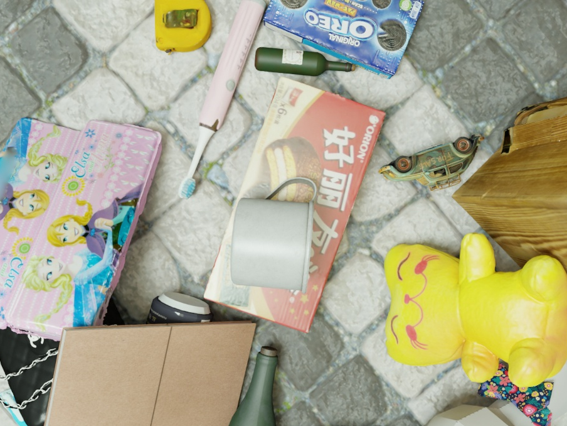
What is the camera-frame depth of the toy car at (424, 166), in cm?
60.0
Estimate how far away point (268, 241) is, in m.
0.494
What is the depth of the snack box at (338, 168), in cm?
59.4
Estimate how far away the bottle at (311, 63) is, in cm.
60.6
